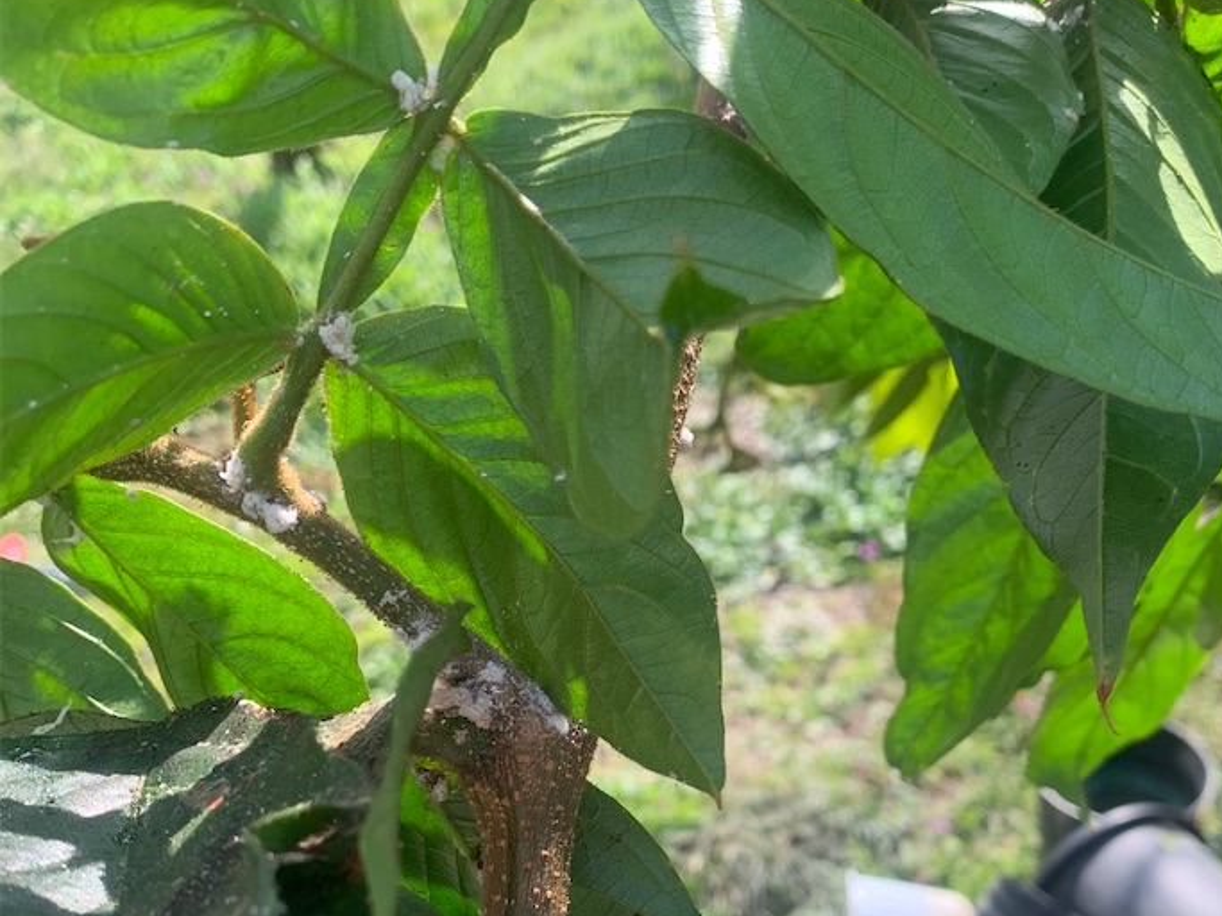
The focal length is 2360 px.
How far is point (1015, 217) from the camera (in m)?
0.493
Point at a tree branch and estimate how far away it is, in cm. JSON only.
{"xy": [288, 532], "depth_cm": 55.3}
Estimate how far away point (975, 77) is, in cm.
55.1
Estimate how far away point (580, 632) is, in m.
0.552
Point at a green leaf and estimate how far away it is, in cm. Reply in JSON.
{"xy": [1162, 220], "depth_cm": 54.7}
